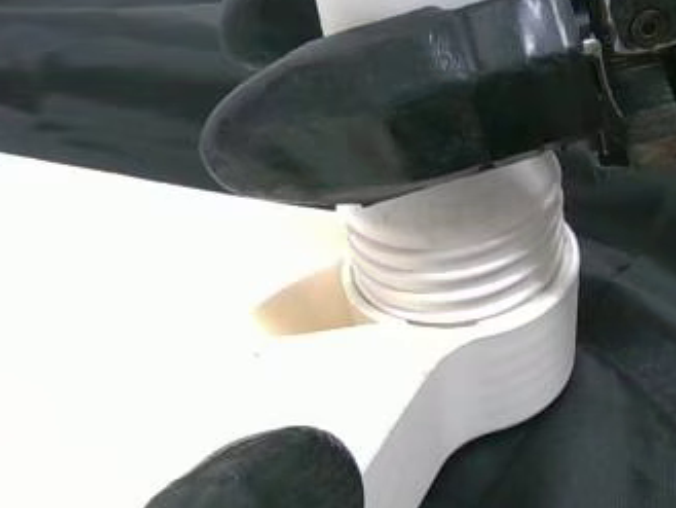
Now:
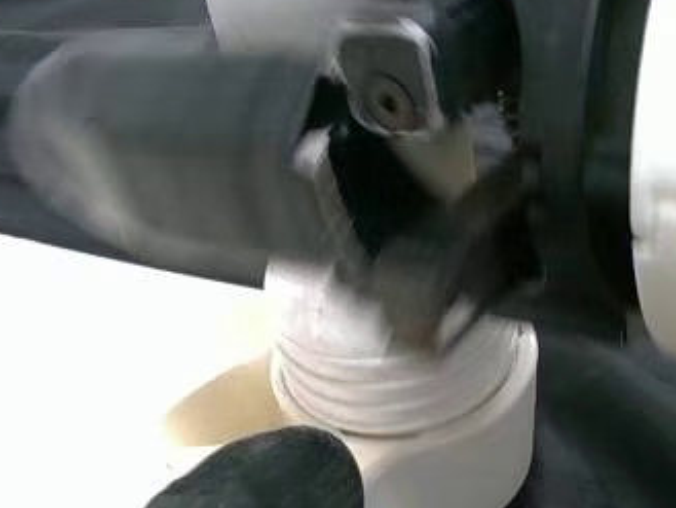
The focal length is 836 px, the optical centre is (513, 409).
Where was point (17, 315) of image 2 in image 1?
[102, 257]
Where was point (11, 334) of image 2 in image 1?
[97, 273]
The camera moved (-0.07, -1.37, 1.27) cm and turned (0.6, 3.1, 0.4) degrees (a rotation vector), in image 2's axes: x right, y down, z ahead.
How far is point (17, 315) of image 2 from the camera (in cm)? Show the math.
Match in image 1: (102, 257)
Lens distortion: small
Corrected for the turn = (102, 257) rotated by (-0.6, -3.1, -0.4) degrees = (44, 265)
Disparity in y = 265 - 315 = -50 px
Pixels from centre = 265 - 409 = -144 px
Depth = (focal length * move down - pixels from centre * move ahead) / disparity = (836 * (-1.37) - (-144) * 1.27) / (-50) = (-1145.32 - (-182.88)) / (-50) = -962.44 / (-50) = 19.2 cm
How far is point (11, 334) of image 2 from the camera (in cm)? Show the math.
Match in image 1: (97, 273)
Lens distortion: small
Corrected for the turn = (97, 273) rotated by (-0.6, -3.1, -0.4) degrees = (39, 281)
Disparity in y = 281 - 334 = -53 px
Pixels from centre = 281 - 409 = -128 px
Depth = (focal length * move down - pixels from centre * move ahead) / disparity = (836 * (-1.37) - (-128) * 1.27) / (-53) = (-1145.32 - (-162.56)) / (-53) = -982.76 / (-53) = 18.5 cm
